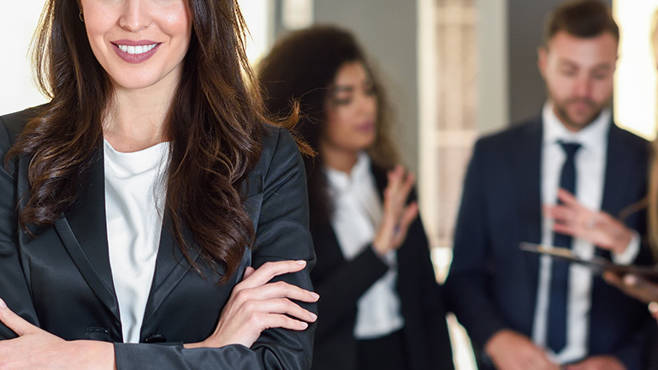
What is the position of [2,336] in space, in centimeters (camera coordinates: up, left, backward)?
(-22, 48, -161)

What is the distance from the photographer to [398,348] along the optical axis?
10.1 feet

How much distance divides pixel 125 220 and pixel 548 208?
1.63 m

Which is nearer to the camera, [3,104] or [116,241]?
[116,241]

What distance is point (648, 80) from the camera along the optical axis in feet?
15.7

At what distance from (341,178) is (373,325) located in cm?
44

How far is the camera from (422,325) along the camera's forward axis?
3091 millimetres

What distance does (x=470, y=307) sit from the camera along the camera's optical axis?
3.11 metres

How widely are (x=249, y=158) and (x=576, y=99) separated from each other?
1.62m

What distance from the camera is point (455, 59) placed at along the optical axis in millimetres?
7677

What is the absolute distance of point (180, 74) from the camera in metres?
1.79

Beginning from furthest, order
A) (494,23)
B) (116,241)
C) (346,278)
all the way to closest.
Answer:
(494,23)
(346,278)
(116,241)

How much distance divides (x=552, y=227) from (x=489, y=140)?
0.33 meters

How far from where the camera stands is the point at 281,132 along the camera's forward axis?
71.4 inches

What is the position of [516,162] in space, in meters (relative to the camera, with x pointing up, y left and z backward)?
(0.07, -0.55, -3.17)

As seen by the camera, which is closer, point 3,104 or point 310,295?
point 310,295

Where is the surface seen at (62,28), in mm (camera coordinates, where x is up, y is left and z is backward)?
(254, 432, -1771)

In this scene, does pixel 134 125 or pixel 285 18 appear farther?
pixel 285 18

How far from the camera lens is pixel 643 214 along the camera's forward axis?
3.07 m

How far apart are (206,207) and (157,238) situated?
92 mm

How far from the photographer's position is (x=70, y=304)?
1.62 m

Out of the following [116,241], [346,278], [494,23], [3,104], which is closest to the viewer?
[116,241]

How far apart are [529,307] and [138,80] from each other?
5.62 ft
